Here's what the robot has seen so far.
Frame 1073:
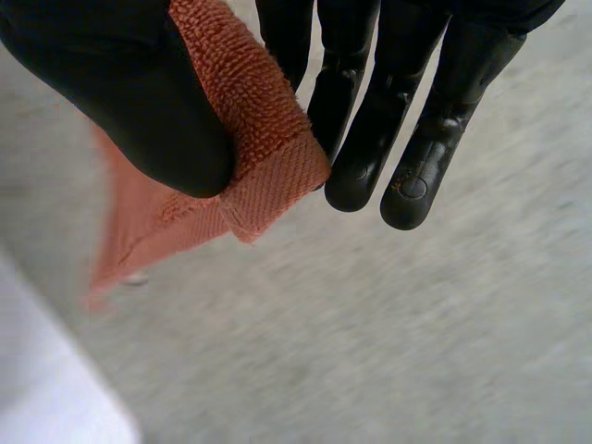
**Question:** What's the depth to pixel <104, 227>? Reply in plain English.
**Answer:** Pixel <104, 227> appears at a camera distance of 22.3 in.

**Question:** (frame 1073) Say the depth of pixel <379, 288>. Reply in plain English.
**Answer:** The scene depth at pixel <379, 288> is 24.1 in.

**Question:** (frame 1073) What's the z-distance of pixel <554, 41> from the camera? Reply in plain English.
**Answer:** The depth of pixel <554, 41> is 23.8 in.

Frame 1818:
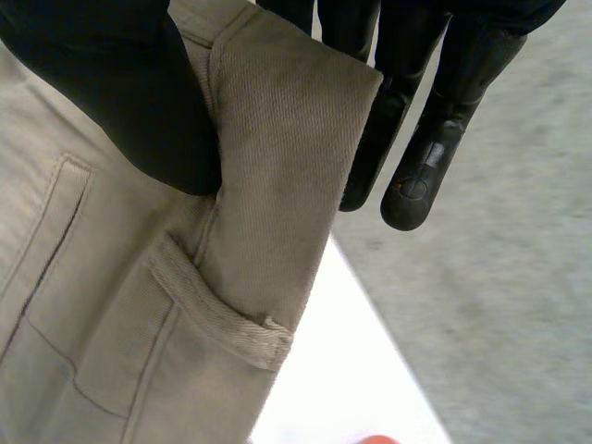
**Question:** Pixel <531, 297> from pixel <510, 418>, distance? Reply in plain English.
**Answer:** Measured in 3D, the distance from pixel <531, 297> to pixel <510, 418> is 8.2 in.

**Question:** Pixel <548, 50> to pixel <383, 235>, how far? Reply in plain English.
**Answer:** The direct distance between pixel <548, 50> and pixel <383, 235> works out to 15.4 in.

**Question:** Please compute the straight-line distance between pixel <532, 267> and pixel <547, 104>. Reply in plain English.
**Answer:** The estimated distance from pixel <547, 104> to pixel <532, 267> is 10.0 in.

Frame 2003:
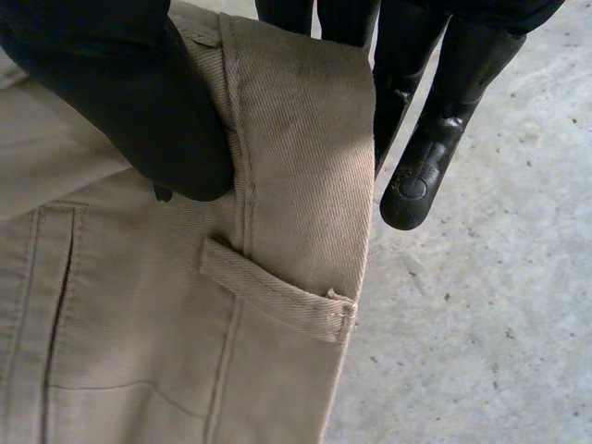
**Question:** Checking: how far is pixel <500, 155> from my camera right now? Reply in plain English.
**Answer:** From the look of it, pixel <500, 155> is 24.5 in from the camera.

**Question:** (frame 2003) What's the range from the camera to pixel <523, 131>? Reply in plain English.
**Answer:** Seen from the camera, pixel <523, 131> lies at a depth of 24.8 in.

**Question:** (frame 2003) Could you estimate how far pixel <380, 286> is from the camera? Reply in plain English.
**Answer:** Relative to the camera, pixel <380, 286> sits at a depth of 22.7 in.

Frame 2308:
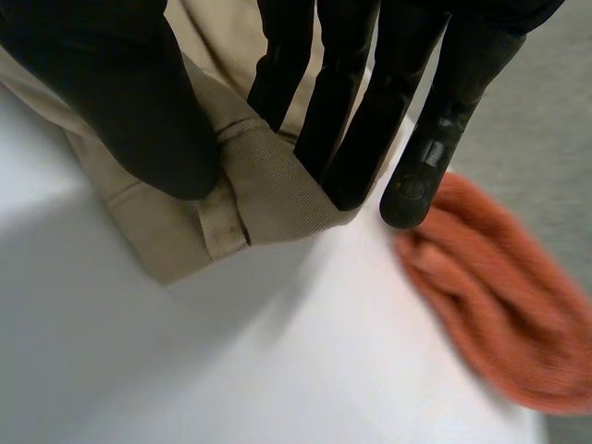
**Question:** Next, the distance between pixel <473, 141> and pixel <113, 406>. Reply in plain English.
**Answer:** The distance from pixel <473, 141> to pixel <113, 406> is 24.9 in.

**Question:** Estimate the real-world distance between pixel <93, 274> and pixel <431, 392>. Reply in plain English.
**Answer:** The real-world distance between pixel <93, 274> and pixel <431, 392> is approximately 8.4 in.

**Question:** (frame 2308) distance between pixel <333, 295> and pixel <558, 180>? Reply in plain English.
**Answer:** Measured in 3D, the distance from pixel <333, 295> to pixel <558, 180> is 21.2 in.

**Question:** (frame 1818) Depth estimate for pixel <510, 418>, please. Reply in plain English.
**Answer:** The depth of pixel <510, 418> is 23.5 in.

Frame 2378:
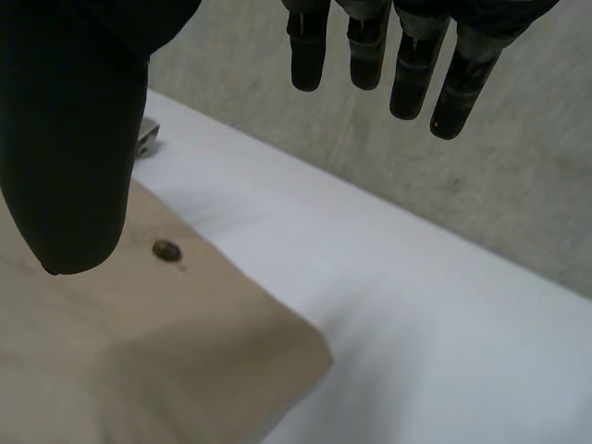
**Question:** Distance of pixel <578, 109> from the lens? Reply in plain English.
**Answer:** Pixel <578, 109> is at a depth of 18.1 in.

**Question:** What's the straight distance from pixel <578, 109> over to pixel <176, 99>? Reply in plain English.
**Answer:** The Euclidean distance from pixel <578, 109> to pixel <176, 99> measures 30.2 in.

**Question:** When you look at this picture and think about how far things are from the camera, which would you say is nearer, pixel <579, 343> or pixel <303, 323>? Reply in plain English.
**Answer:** Measured from the camera, the closer of pixel <579, 343> and pixel <303, 323> is pixel <303, 323>.

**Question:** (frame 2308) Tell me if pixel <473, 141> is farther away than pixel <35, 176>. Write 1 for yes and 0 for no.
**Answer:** 1

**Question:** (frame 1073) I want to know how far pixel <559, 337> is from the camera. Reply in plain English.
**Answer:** The distance from the camera to pixel <559, 337> comes out to 25.6 in.

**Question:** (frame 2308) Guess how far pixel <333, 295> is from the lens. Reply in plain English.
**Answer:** The estimated depth of pixel <333, 295> from the camera is 8.7 in.

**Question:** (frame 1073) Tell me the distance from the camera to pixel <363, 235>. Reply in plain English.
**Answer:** The depth of pixel <363, 235> is 23.7 in.

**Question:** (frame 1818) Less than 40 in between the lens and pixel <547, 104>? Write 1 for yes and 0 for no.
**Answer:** 1

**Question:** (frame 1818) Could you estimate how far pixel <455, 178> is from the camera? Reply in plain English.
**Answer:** Relative to the camera, pixel <455, 178> sits at a depth of 24.7 in.

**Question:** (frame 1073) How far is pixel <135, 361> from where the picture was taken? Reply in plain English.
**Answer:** The camera is separated from pixel <135, 361> by 23.2 in.

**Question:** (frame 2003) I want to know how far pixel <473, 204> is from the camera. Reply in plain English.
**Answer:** Pixel <473, 204> lies at roughly 23.8 in from the camera.

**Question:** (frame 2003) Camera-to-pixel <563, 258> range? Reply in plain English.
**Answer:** Pixel <563, 258> has a depth from the camera of 23.1 in.

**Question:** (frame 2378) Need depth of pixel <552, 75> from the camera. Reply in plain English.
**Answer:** The depth of pixel <552, 75> is 18.3 in.

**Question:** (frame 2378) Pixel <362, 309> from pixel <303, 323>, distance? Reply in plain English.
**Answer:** From pixel <362, 309> to pixel <303, 323> it is 3.0 in.

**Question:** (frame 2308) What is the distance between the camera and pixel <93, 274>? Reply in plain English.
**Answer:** The depth of pixel <93, 274> is 5.3 in.

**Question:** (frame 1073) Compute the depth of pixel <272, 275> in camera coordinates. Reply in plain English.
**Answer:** Measured from the camera, pixel <272, 275> is 23.4 in away.

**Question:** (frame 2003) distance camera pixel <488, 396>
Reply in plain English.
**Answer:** The estimated depth of pixel <488, 396> from the camera is 21.4 in.

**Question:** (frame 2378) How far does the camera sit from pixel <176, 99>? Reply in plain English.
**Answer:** Pixel <176, 99> is at a depth of 33.8 in.

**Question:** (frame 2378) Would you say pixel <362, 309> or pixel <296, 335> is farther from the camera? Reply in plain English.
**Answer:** Looking at pixel <362, 309> and pixel <296, 335>, the one further back is pixel <362, 309>.

